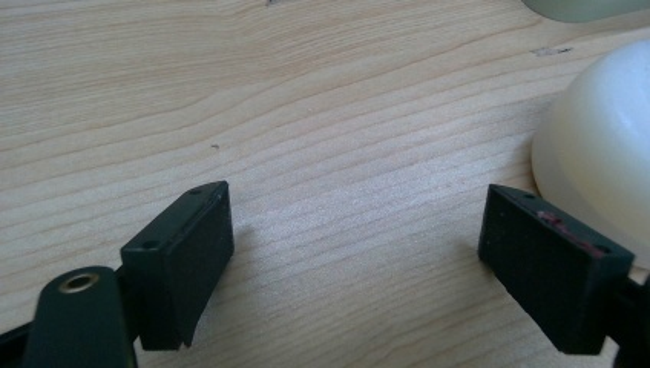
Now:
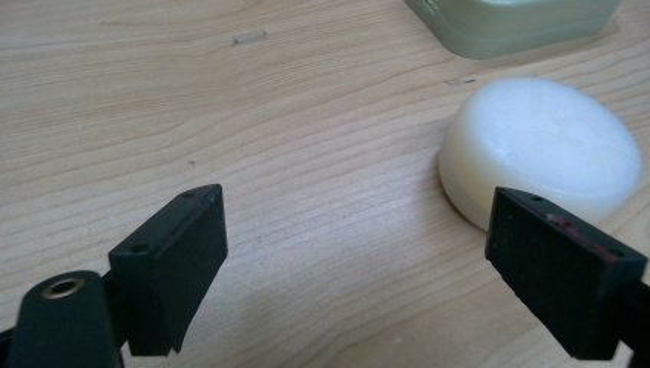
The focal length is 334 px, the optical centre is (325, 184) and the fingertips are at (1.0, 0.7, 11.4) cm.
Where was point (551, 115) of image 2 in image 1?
out of view
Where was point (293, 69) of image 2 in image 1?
[339, 34]
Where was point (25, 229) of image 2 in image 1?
[17, 223]
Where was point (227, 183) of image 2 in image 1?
[258, 173]
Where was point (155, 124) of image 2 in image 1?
[173, 98]
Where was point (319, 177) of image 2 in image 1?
[374, 169]
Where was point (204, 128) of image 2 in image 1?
[232, 103]
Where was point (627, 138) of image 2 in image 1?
out of view
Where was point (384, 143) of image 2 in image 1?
[455, 128]
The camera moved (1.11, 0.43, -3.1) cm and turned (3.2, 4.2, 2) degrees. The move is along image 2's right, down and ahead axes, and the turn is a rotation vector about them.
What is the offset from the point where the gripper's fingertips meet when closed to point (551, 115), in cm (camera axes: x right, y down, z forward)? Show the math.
Match in image 1: out of view, so can't triangulate
Depth ≈ 12.1 cm
Right of the camera = (x - centre x) × depth / focal length = (551 - 325) × 12.1 / 334 = 8.2 cm
Down from the camera = (y - centre y) × depth / focal length = (115 - 184) × 12.1 / 334 = -2.5 cm
From the fingertips = (right, down, depth) - fingertips = (8.2, -2.5, 12.1) - (1.0, 0.7, 11.4) = (7.2, -3.2, 0.7) cm
If I closed now, would that point be between the fingertips? no
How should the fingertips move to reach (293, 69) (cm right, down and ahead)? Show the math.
Match in image 1: (339, 34)
Lens distortion: small
Without the rotation = (339, 34) rotated by (-3.2, -4.2, -2) degrees = (310, 56)
Parallax in x = 310 - 293 = 17 px
Pixels from centre = 310 - 325 = -15 px
Depth = (focal length × move right - pixels from centre × move ahead) / parallax = (334 × 1.11 - (-15) × (-3.1)) / 17 = (370.74 - 46.5) / 17 = 324.24 / 17 = 19.1 cm
Right of the camera = (x - centre x) × depth / focal length = (293 - 325) × 19.1 / 334 = -1.8 cm
Down from the camera = (y - centre y) × depth / focal length = (69 - 184) × 19.1 / 334 = -6.6 cm
From the fingertips = (right, down, depth) - fingertips = (-1.8, -6.6, 19.1) - (1.0, 0.7, 11.4) = (-2.8, -7.3, 7.7) cm
If I closed now, would that point be between the fingertips? no
